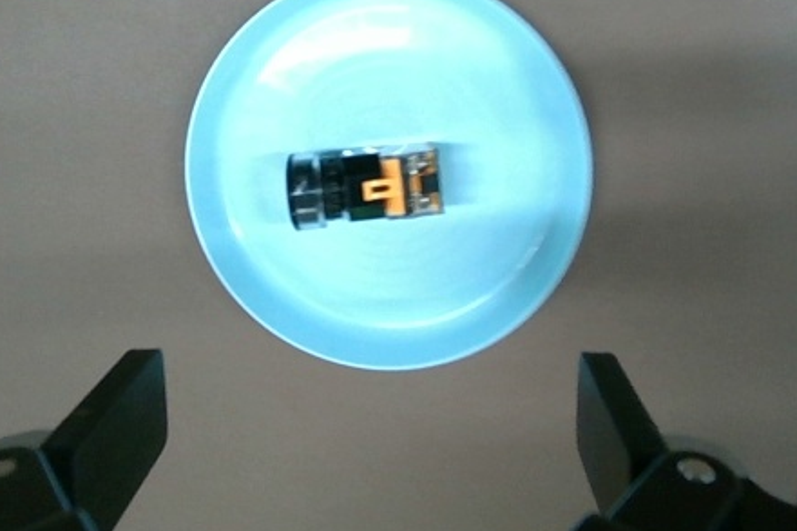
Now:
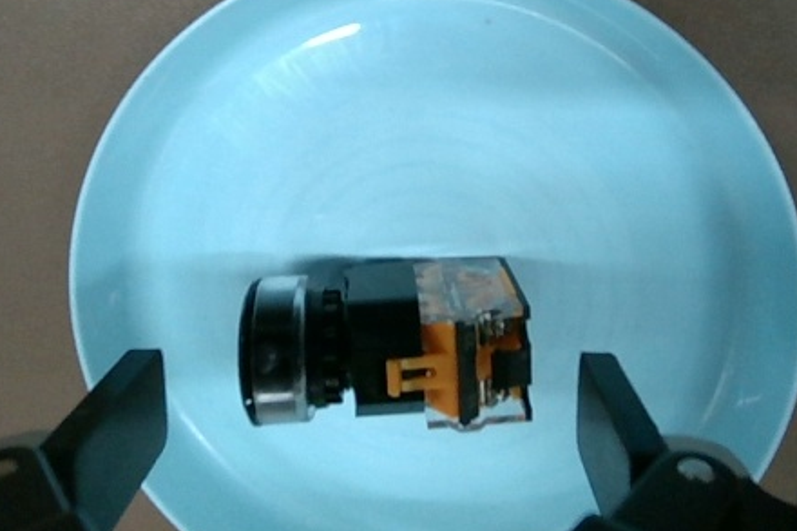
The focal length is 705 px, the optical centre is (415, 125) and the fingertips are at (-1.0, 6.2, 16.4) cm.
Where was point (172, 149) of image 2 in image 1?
[240, 91]
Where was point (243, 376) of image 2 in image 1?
[289, 199]
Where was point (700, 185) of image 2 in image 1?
[530, 89]
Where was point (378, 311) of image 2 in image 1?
[358, 159]
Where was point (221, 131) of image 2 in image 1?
[266, 80]
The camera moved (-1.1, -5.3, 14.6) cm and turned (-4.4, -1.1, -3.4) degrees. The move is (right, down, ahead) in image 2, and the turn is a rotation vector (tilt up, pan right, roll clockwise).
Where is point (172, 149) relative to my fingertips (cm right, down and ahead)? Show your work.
Match in image 1: (240, 91)
Lens distortion: small
Without the rotation = (240, 91) rotated by (4.4, 1.1, 3.4) degrees = (257, 27)
Disparity in y = 27 − 149 = -122 px
Pixels from centre = 27 − 125 = -98 px
Depth = (focal length × move down − pixels from centre × move ahead) / disparity = (705 × (-5.3) − (-98) × 14.6) / (-122) = (-3736.5 − (-1430.8)) / (-122) = -2305.7 / (-122) = 18.9 cm
Right of the camera = (x − centre x) × depth / focal length = (172 − 415) × 18.9 / 705 = -6.5 cm
Down from the camera = (y − centre y) × depth / focal length = (149 − 125) × 18.9 / 705 = 0.6 cm
From the fingertips = (right, down, depth) − fingertips = (-6.5, 0.6, 18.9) − (-1.0, 6.2, 16.4) = (-5.5, -5.6, 2.5) cm
Between the fingers? no
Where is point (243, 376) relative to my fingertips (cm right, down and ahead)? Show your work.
Match in image 1: (289, 199)
Lens distortion: small
Without the rotation = (289, 199) rotated by (4.4, 1.1, 3.4) degrees = (301, 137)
Disparity in y = 137 − 376 = -239 px
Pixels from centre = 137 − 125 = 12 px
Depth = (focal length × move down − pixels from centre × move ahead) / disparity = (705 × (-5.3) − 12 × 14.6) / (-239) = (-3736.5 − 175.2) / (-239) = -3911.7 / (-239) = 16.4 cm
Right of the camera = (x − centre x) × depth / focal length = (243 − 415) × 16.4 / 705 = -4.0 cm
Down from the camera = (y − centre y) × depth / focal length = (376 − 125) × 16.4 / 705 = 5.8 cm
From the fingertips = (right, down, depth) − fingertips = (-4.0, 5.8, 16.4) − (-1.0, 6.2, 16.4) = (-3.0, -0.4, 0.0) cm
Between the fingers? maybe
